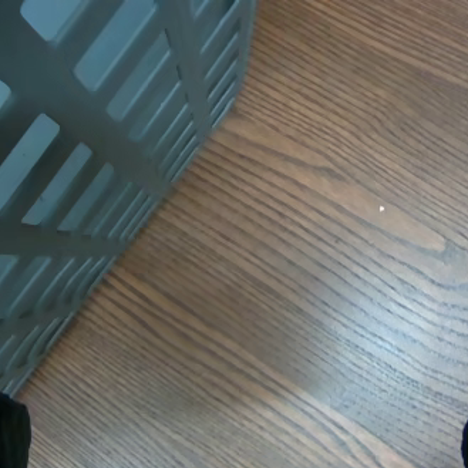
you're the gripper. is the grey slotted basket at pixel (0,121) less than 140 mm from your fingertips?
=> Yes
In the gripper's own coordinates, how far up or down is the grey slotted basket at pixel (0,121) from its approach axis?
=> Up: 55 mm
